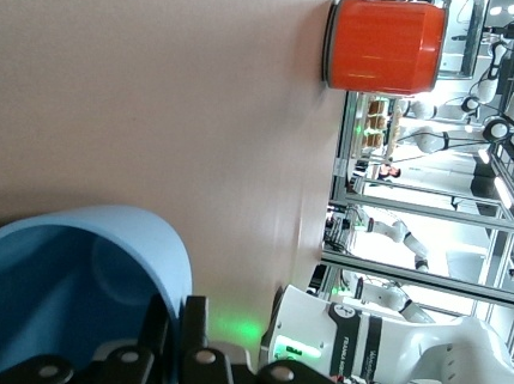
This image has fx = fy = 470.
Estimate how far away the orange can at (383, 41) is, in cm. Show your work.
True span ≈ 17.6 cm
Edge pixels: (379, 93), (388, 0)
Apparent span = √((388 - 379)² + (93 - 0)²) = 93 px
Depth = focal length · true span / apparent span = 470 · 17.6 / 93 = 88.9 cm
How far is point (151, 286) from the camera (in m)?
0.244
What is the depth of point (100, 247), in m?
0.243
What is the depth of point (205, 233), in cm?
42.2
